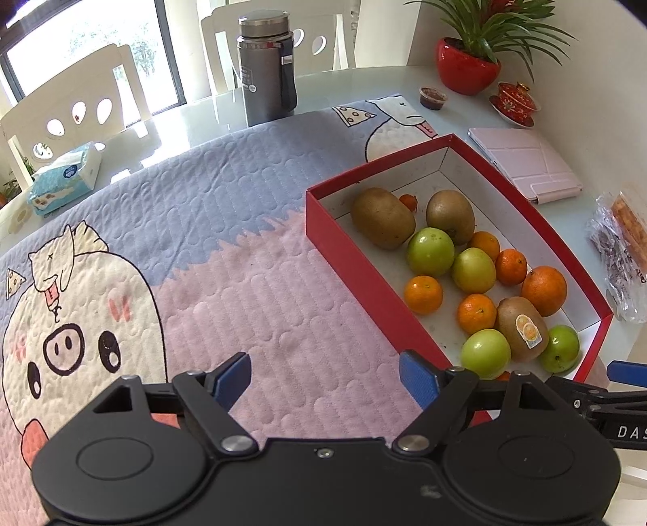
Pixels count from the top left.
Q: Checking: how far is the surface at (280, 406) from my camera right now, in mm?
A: 240 mm.
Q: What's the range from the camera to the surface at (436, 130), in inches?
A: 18.2 in.
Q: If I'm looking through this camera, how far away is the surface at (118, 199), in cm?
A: 32.3 cm.
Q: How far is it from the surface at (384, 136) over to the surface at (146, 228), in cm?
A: 34.3 cm.
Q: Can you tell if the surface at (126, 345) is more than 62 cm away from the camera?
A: No.
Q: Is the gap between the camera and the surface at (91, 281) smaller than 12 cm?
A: No.
